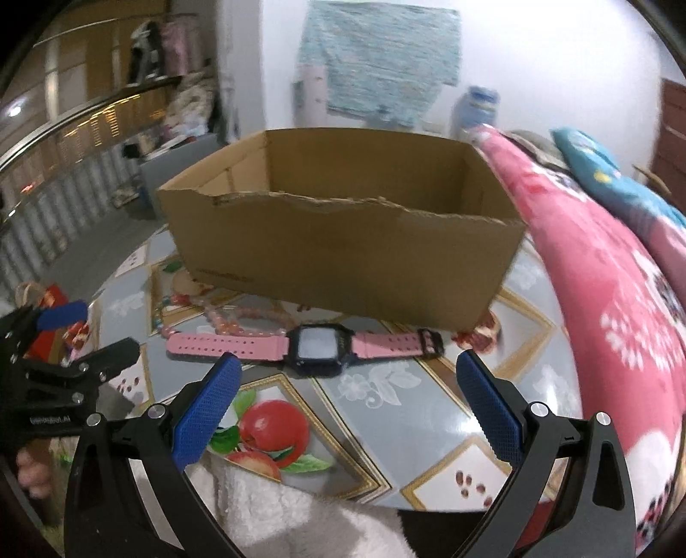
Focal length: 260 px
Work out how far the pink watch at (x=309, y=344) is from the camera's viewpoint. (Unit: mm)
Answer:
~194 millimetres
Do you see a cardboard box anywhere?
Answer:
yes
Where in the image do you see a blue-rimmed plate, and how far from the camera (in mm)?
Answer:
not in the image
